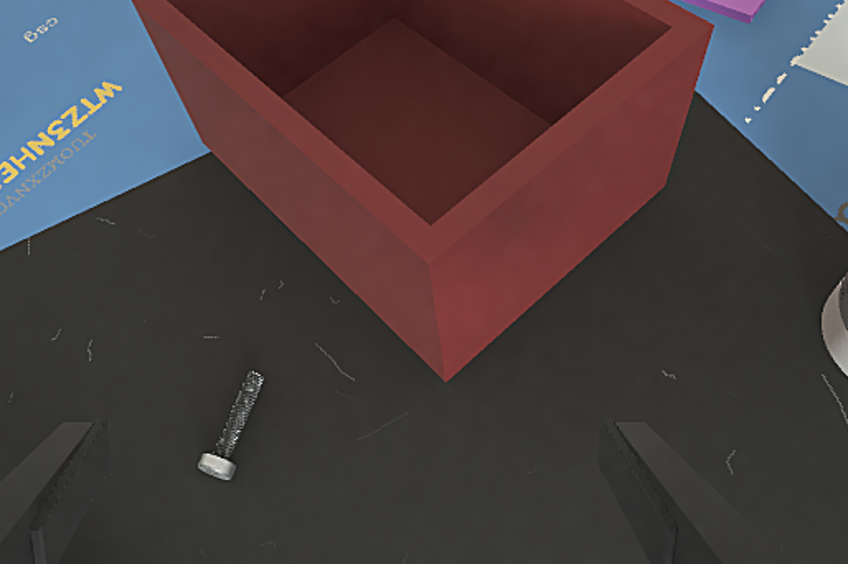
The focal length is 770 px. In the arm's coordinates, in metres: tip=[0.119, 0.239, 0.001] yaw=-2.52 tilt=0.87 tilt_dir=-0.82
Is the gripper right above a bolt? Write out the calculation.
Bolt: pixel (231, 431)
Where the gripper would land if lowered straight down: (396, 526)
Offset right in the picture ~ -0.051 m
Offset up in the picture ~ 0.029 m
Picture right, in the arm's axes = (cos(yaw), sin(yaw)) = (cos(-2.52), sin(-2.52)) = (-0.813, -0.582)
Picture up, in the arm's axes = (-sin(yaw), cos(yaw)) = (0.582, -0.813)
Move = offset right * picture right + offset up * picture up = -0.051 * (-0.813, -0.582) + 0.029 * (0.582, -0.813) = (0.058, 0.006) m
Target = tip + move = (0.119, 0.239) + (0.058, 0.006) = (0.177, 0.245) m
Length of the move = sqrt(0.058**2 + 0.006**2) = 0.058 m
Lined up (within 0.02 m)? 0.058 >= 0.02, so no
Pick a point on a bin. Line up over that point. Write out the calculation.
Bin: pixel (428, 93)
Where the gripper would land if lowered straight down: (396, 526)
Offset right in the picture ~ 0.018 m
Offset up in the picture ~ 0.169 m
Picture right, in the arm's axes = (cos(yaw), sin(yaw)) = (cos(-2.52), sin(-2.52)) = (-0.813, -0.582)
Picture up, in the arm's axes = (-sin(yaw), cos(yaw)) = (0.582, -0.813)
Move = offset right * picture right + offset up * picture up = 0.018 * (-0.813, -0.582) + 0.169 * (0.582, -0.813) = (0.084, -0.148) m
Target = tip + move = (0.119, 0.239) + (0.084, -0.148) = (0.203, 0.091) m
Length of the move = sqrt(0.084**2 + (-0.148)**2) = 0.170 m
Already lined up (within 0.02 m)? 0.170 >= 0.02, so no
